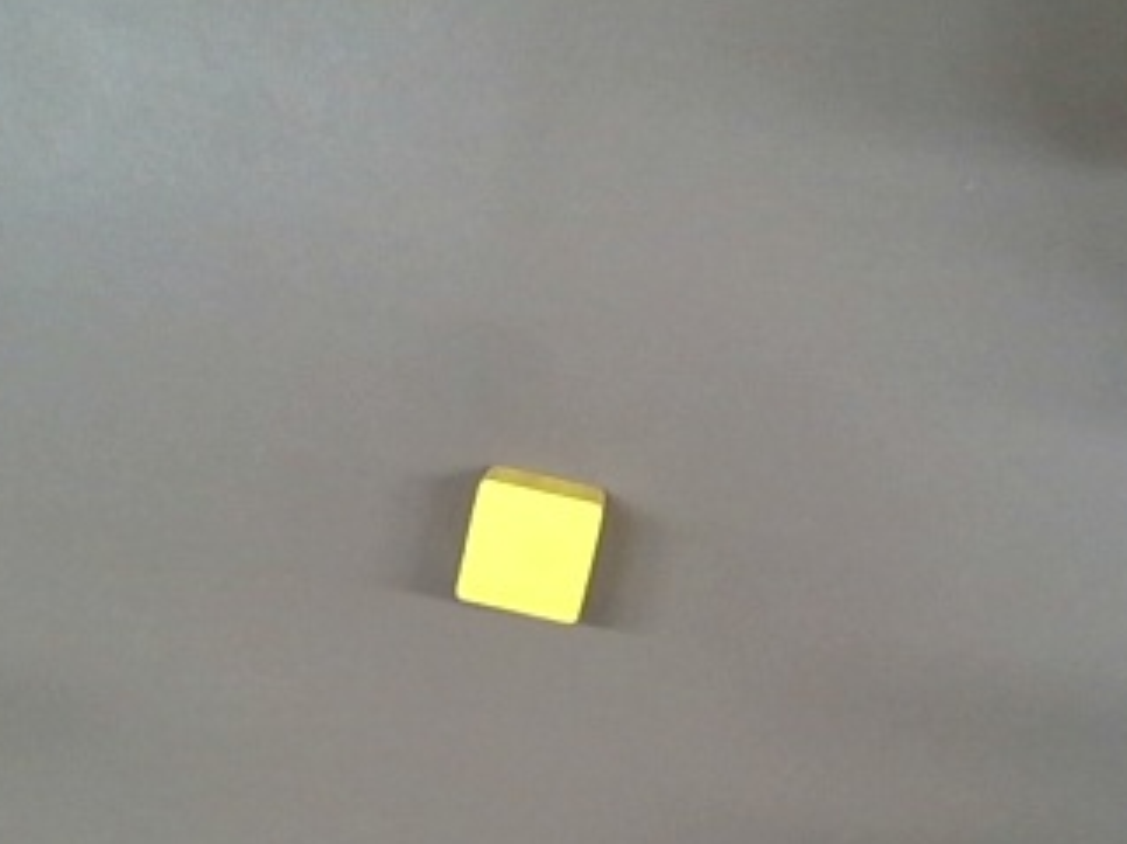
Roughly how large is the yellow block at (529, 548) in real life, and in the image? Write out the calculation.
Physical size ≈ 5.3 cm
Opposite edges: (516, 610), (546, 476)
Size in pixels = √((546 − 516)² + (610 − 476)²) = 137 px
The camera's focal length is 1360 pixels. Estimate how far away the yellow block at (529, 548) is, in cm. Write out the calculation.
Depth = focal length × physical size ÷ size in pixels = 1360 × 5.3 ÷ 137 = 52.6 cm
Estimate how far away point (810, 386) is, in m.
0.558
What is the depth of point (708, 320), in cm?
55.4
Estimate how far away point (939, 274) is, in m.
0.547
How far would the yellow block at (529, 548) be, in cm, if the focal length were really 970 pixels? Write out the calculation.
Depth = focal length × physical size ÷ size in pixels = 970 × 5.3 ÷ 137 = 37.5 cm
